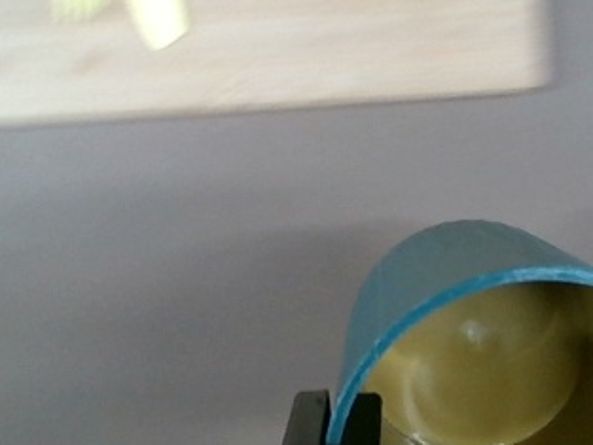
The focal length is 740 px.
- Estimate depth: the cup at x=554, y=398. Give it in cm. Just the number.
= 22.1
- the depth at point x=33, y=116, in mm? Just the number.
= 378
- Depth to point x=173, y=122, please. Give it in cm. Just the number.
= 36.6
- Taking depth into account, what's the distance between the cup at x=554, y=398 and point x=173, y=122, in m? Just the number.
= 0.225
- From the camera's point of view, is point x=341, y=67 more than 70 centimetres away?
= No
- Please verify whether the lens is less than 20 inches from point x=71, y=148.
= Yes
